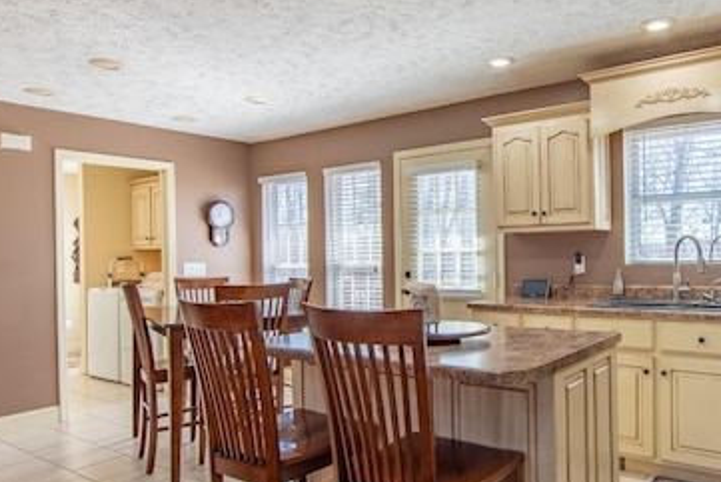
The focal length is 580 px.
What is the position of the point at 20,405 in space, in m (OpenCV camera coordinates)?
(-2.53, 1.27, 5.00)

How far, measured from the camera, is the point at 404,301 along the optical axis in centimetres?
514

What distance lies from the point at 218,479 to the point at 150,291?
428 cm

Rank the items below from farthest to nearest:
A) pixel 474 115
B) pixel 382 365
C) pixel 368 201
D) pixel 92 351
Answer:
pixel 92 351 → pixel 368 201 → pixel 474 115 → pixel 382 365

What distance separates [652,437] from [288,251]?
4.19 meters

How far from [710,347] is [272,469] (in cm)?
226

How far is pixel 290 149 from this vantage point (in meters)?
6.23

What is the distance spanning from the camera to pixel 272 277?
6486 millimetres

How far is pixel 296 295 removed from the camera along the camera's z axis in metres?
4.49

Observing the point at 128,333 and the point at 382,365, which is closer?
the point at 382,365

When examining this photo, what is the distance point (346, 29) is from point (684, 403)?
2.73 metres

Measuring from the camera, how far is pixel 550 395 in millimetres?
1773

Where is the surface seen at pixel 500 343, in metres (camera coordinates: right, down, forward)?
(0.54, 0.39, 2.16)

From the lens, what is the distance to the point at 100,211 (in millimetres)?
7420

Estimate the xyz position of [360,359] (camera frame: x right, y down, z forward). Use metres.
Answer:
(0.01, 0.33, 1.66)

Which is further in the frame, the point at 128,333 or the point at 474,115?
the point at 128,333

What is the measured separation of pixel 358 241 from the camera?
5.62m

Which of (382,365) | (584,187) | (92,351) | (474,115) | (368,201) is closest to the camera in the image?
(382,365)

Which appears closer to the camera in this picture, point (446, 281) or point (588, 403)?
point (588, 403)

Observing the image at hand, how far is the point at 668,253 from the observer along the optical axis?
3558 mm

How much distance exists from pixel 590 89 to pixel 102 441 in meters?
4.16

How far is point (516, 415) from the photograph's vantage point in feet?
6.15

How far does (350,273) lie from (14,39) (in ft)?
10.1
